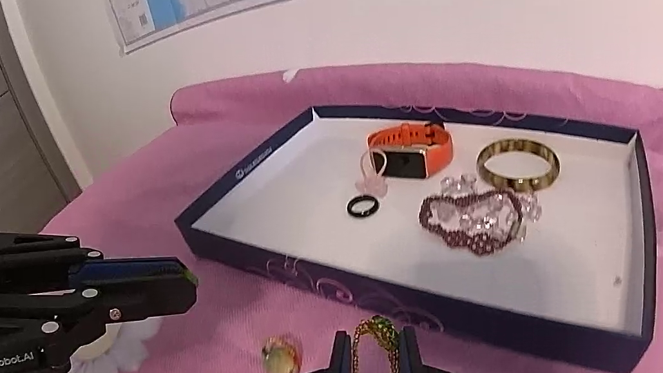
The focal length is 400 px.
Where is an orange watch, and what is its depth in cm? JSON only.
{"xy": [417, 153], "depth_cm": 27.3}
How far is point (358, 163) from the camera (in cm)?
32.0
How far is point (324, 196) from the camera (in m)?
0.296
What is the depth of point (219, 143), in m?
0.438
